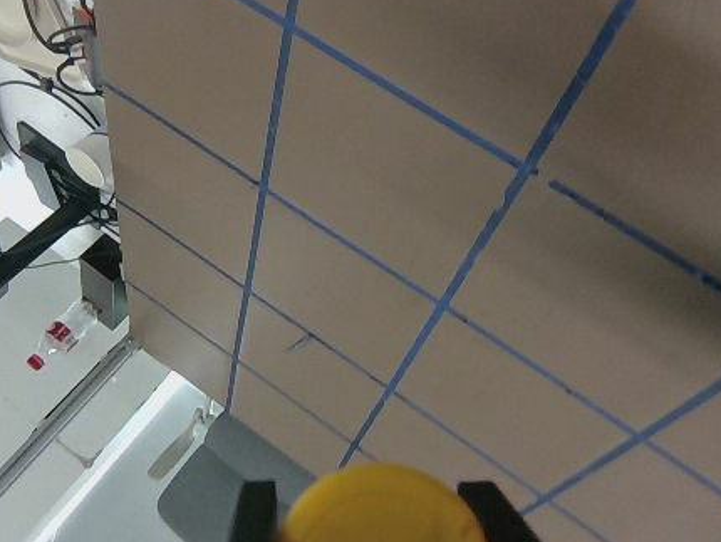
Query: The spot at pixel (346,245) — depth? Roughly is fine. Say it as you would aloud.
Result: Eighty-seven centimetres.
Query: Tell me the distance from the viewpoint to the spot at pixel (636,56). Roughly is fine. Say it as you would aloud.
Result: Fifty-three centimetres.
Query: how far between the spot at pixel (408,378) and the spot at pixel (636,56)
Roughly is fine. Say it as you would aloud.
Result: Fifty-seven centimetres.
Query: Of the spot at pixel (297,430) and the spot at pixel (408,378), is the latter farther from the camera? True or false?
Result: False.
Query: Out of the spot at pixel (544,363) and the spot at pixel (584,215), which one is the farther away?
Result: The spot at pixel (544,363).
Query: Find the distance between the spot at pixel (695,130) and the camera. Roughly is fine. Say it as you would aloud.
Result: Fifty-four centimetres.
